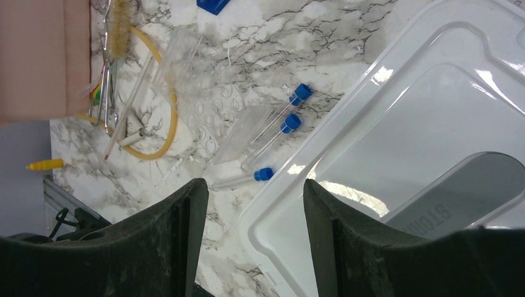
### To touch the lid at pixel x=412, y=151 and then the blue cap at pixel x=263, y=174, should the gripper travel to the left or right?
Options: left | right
left

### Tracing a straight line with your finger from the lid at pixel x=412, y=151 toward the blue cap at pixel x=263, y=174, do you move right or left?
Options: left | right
left

